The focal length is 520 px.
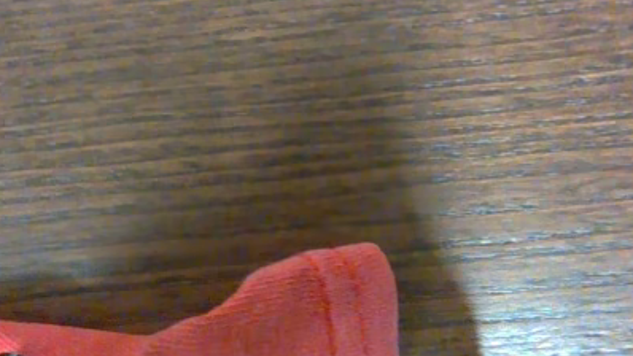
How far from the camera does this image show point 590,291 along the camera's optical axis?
10.8cm

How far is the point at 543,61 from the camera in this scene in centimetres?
10.7

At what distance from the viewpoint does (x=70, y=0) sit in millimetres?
100

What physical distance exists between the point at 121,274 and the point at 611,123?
0.333 ft

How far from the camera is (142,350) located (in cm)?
9.2

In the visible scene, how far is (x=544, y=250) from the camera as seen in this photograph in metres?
0.107

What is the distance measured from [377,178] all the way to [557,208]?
3.6cm

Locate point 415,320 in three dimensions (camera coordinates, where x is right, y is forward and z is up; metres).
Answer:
(0.020, 0.105, -0.029)

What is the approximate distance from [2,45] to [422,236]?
94mm

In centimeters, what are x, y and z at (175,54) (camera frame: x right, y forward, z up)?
(-2.8, 10.2, 2.5)

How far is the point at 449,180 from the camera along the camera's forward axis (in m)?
0.106

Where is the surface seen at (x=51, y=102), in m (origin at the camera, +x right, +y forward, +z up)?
(-0.054, 0.100, 0.016)

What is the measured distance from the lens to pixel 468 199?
0.347ft

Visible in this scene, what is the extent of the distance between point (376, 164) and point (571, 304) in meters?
0.048

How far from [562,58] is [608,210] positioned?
3.1cm

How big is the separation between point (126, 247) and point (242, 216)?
0.025m

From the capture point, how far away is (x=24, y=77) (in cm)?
10.0

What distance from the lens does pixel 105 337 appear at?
9.4 cm
